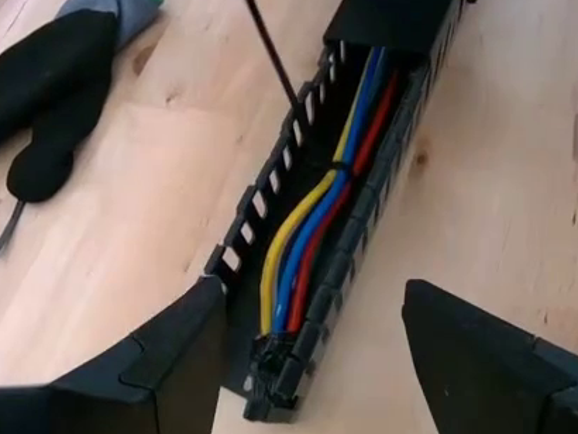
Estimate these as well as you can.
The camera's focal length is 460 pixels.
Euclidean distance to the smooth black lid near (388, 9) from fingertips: 0.158 meters
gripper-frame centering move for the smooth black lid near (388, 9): right 0.039 meters, then up 0.078 meters
